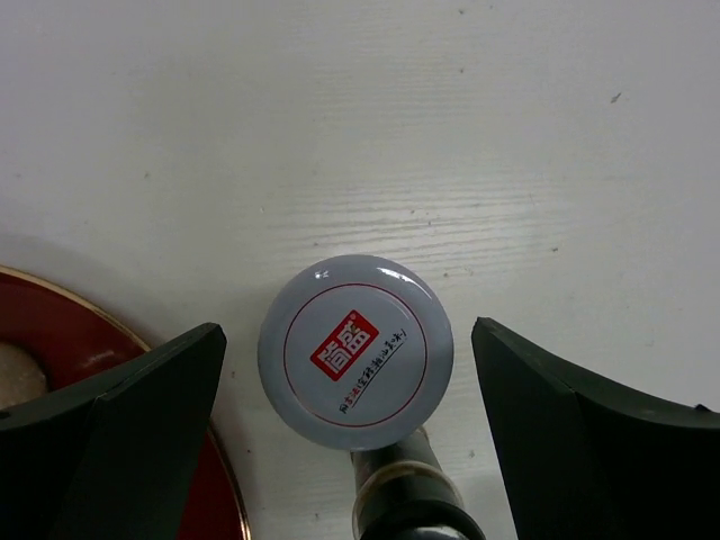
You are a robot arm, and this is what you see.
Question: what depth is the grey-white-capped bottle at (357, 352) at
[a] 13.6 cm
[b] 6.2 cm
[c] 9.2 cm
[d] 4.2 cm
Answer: a

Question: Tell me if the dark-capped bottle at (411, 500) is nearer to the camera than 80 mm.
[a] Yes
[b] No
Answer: b

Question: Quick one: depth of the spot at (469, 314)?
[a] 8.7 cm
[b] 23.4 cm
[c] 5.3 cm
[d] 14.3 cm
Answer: b

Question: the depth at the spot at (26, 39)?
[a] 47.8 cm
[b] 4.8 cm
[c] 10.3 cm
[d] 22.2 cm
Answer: d

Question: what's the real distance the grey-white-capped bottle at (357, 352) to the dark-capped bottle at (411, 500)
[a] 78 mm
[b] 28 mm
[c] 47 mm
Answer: c

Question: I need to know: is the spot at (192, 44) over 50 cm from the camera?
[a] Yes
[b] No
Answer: b

